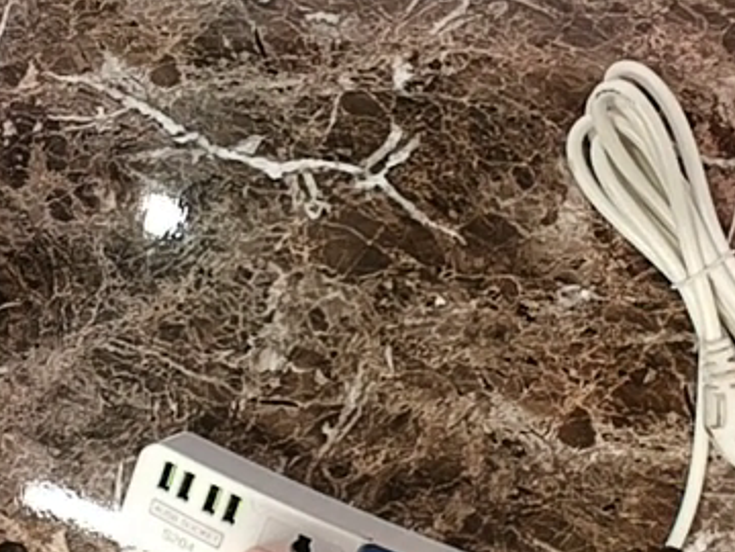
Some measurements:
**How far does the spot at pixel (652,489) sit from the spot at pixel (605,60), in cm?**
18.4 centimetres

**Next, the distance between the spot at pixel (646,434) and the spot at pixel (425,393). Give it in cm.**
9.5 centimetres

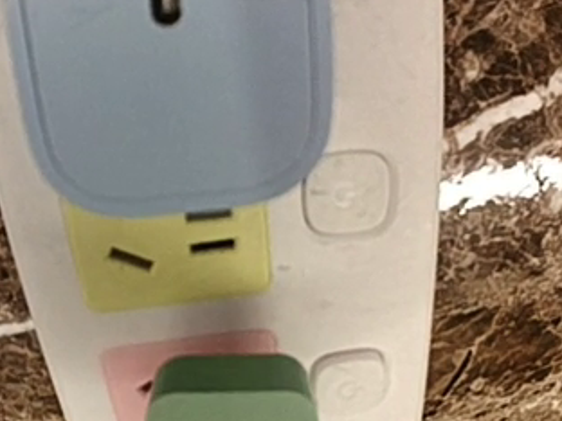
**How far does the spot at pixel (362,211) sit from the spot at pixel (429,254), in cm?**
1.7 centimetres

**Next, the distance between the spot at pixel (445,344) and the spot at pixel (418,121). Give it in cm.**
8.3 centimetres

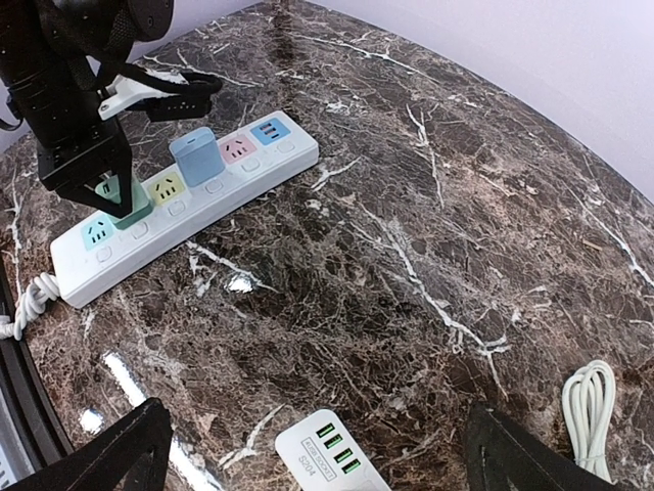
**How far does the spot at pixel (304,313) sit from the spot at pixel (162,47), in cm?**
57.6 centimetres

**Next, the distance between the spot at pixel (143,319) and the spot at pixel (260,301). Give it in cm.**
11.1 centimetres

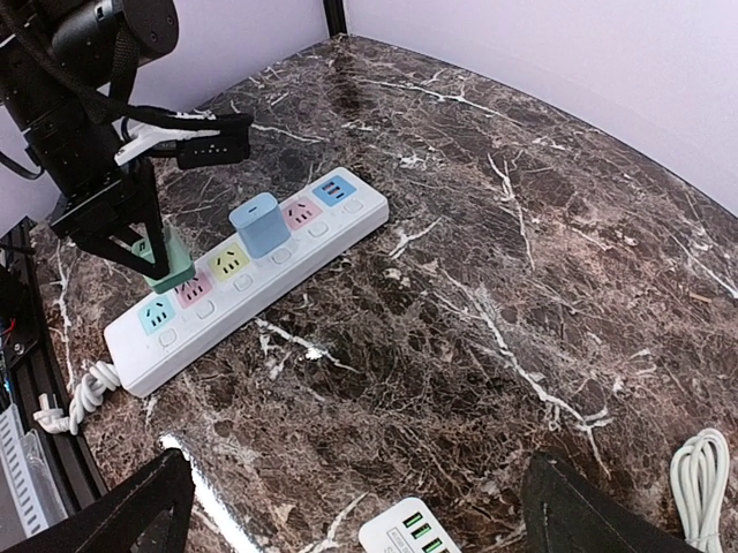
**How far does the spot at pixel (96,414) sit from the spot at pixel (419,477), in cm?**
30.2 centimetres

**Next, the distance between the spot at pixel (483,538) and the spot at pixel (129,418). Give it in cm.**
31.3 centimetres

